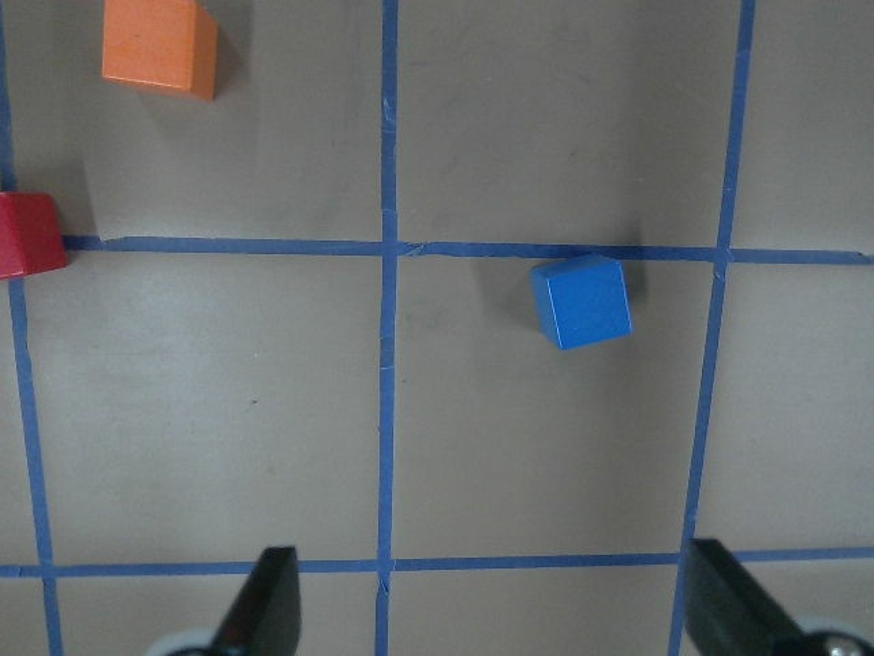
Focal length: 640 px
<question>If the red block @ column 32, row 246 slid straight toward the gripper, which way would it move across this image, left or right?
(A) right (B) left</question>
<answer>A</answer>
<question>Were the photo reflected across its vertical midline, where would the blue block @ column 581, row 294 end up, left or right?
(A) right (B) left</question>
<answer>B</answer>
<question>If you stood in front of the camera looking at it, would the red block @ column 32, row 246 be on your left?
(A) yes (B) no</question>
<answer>B</answer>
